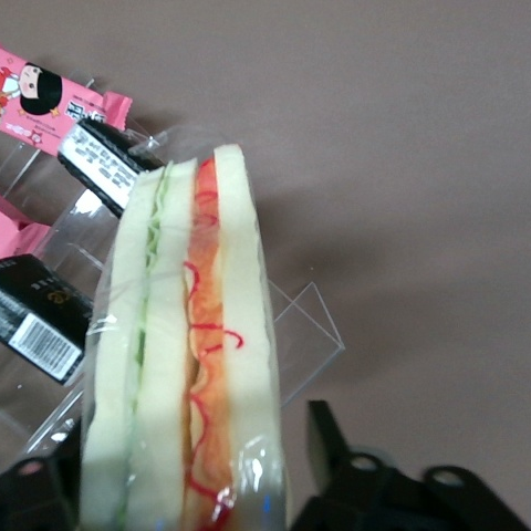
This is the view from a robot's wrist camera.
Prompt: Please give the horizontal and the vertical move that line up the jaws with the black packet located at x=14, y=298. (in cm) Positive means left and up.
Response: (10.2, 3.0)

Prompt: How much more must the gripper move forward for its fingers to be level with the black packet located at x=14, y=298 (cm)?
Response: 5.8

